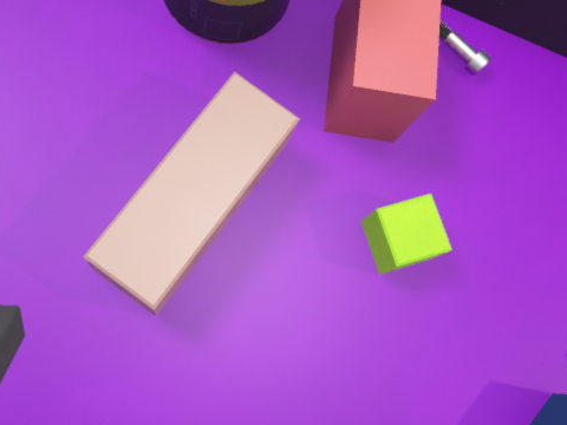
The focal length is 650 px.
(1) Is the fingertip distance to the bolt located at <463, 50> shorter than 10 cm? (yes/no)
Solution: no
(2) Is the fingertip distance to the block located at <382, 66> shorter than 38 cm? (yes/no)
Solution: yes
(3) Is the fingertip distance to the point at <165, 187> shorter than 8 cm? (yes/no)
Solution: no
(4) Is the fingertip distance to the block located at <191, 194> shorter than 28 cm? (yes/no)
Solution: yes
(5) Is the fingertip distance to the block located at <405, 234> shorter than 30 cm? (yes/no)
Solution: yes
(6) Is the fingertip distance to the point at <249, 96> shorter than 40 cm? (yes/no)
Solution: yes
